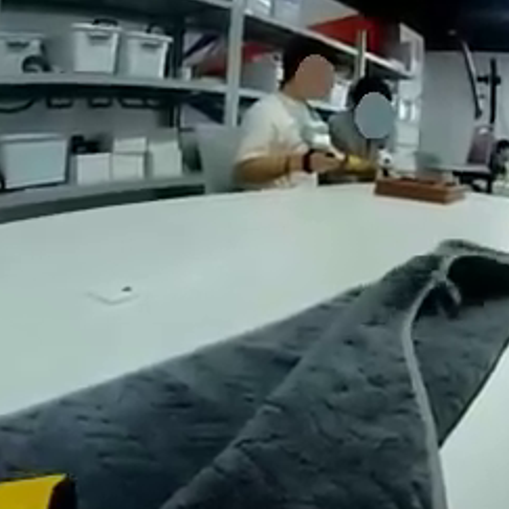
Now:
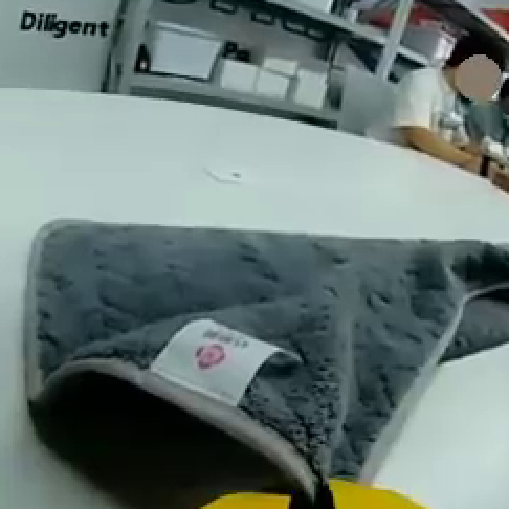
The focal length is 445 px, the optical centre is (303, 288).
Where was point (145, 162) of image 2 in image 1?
[24, 307]
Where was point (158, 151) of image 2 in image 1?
[34, 288]
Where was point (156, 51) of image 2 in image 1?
[6, 167]
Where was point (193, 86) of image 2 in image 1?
[52, 193]
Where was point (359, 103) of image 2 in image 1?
[217, 158]
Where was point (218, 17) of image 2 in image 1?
[58, 114]
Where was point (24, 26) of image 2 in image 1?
out of view
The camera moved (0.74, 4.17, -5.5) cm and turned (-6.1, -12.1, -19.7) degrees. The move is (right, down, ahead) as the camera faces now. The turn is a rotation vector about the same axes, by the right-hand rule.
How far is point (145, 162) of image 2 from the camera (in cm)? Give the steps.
Match in image 1: (24, 307)
Lens distortion: too large to triangulate
Depth by eye ≈ 47.0 cm
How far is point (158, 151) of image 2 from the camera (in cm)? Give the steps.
Match in image 1: (34, 288)
Lens distortion: too large to triangulate
Depth by eye ≈ 52.3 cm
